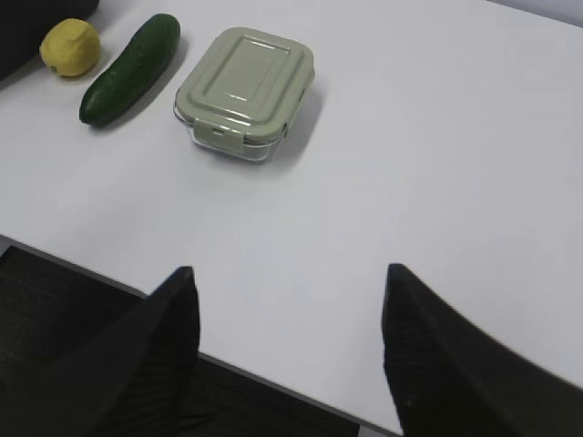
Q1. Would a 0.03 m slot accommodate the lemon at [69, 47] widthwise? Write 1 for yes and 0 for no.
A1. 0

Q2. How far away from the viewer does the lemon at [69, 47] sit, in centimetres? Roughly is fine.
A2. Approx. 45 cm.

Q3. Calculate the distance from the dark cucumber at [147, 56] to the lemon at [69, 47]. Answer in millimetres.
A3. Approx. 76 mm.

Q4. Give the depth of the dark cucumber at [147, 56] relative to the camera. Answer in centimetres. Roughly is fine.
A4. Approx. 45 cm.

